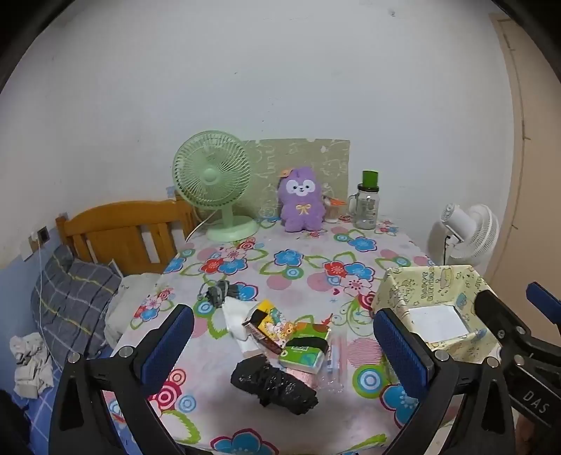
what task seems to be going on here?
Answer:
tidying up items on a table
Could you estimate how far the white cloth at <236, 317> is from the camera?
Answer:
0.300 meters
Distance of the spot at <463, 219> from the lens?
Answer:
0.619 meters
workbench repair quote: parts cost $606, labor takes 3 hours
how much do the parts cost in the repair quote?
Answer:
the parts cost $606.
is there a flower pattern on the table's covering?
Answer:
yes, the table's covering is printed with colorful flowers.
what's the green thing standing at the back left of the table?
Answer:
a fan
